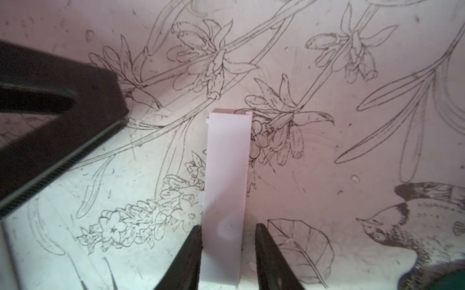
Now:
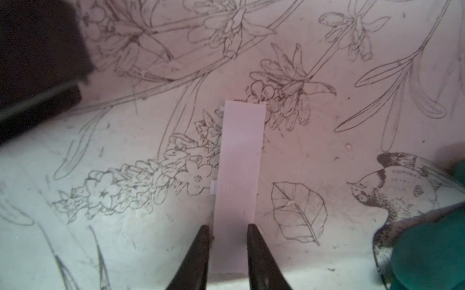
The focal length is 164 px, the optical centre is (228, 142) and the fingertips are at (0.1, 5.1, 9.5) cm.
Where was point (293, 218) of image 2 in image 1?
[293, 257]
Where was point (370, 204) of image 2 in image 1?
[390, 243]
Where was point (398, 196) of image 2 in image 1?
[430, 234]
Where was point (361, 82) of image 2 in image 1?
[365, 105]
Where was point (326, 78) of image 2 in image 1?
[319, 105]
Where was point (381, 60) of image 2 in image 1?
[390, 76]
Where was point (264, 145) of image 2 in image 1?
[255, 182]
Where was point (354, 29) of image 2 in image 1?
[351, 47]
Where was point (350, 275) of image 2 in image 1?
out of view
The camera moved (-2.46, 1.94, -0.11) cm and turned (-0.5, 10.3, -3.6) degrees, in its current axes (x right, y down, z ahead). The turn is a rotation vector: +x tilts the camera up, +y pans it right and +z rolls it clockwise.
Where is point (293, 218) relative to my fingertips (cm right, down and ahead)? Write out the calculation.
Same point in image 1: (293, 257)
Lens distortion: small
Corrected for the turn = (293, 257) rotated by (0.5, -10.3, 3.6) degrees = (254, 252)
Parallax in x = 254 - 293 = -39 px
Pixels from centre = 254 - 228 = 26 px
Depth = (focal length · move right - pixels from centre · move ahead) / parallax = (164 · (-2.46) - 26 · (-0.11)) / (-39) = (-403.44 - (-2.86)) / (-39) = -400.58 / (-39) = 10.3 cm
Right of the camera ≈ 4.1 cm
Down from the camera ≈ 4.5 cm
Offset = (right, down, depth) - fingertips = (4.1, 4.5, 10.3) - (0.1, 5.1, 9.5) = (4.0, -0.6, 0.8) cm
Would closing now pinch that exact spot? maybe
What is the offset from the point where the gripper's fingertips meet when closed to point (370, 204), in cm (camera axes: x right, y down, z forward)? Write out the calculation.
Same point in image 1: (390, 243)
Lens distortion: small
Corrected for the turn = (390, 243) rotated by (0.5, -10.3, 3.6) degrees = (334, 235)
Parallax in x = 334 - 370 = -36 px
Pixels from centre = 334 - 228 = 106 px
Depth = (focal length · move right - pixels from centre · move ahead) / parallax = (164 · (-2.46) - 106 · (-0.11)) / (-36) = (-403.44 - (-11.66)) / (-36) = -391.78 / (-36) = 10.9 cm
Right of the camera ≈ 9.5 cm
Down from the camera ≈ 3.9 cm
Offset = (right, down, depth) - fingertips = (9.5, 3.9, 10.9) - (0.1, 5.1, 9.5) = (9.4, -1.2, 1.4) cm
Would closing now pinch that exact spot? no
